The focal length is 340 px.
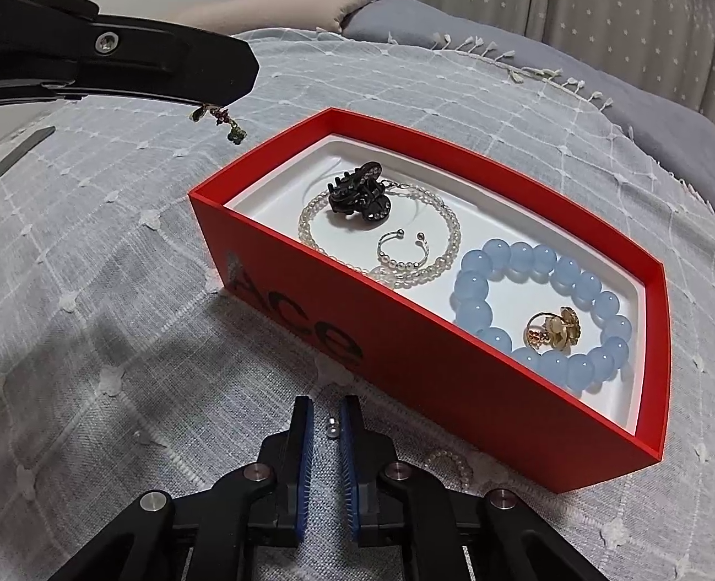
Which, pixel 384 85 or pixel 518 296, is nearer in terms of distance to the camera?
pixel 518 296

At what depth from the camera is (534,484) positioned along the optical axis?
4.03 inches

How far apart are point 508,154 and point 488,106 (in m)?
0.15

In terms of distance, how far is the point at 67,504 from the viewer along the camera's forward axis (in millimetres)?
76

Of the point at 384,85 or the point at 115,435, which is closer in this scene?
the point at 115,435

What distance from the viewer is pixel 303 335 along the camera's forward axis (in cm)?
13.5

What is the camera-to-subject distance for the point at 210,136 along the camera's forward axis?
0.847 feet

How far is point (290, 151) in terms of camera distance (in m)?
0.15

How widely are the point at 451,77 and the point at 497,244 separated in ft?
1.56

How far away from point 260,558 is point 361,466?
0.05 m

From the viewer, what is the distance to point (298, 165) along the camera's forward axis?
14.9cm

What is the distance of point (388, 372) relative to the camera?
113 millimetres

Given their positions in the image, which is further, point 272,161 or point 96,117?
point 96,117

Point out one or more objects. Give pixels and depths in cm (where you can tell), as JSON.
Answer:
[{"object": "dangling earring", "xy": [221, 118]}, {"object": "pearl bracelet", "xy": [454, 232]}, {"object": "blue bead bracelet", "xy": [542, 312]}, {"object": "small pearl stud", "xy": [332, 431], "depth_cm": 11.4}, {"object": "red box", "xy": [437, 373], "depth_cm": 9.5}, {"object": "bed", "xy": [68, 329], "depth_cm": 12.8}]

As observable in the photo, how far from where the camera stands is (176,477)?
3.75 inches

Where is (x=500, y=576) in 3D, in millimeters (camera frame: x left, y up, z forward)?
(-30, -55, 44)

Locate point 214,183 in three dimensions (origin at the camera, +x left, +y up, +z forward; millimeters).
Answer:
(55, 43, 119)

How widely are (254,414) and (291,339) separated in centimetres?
3.5
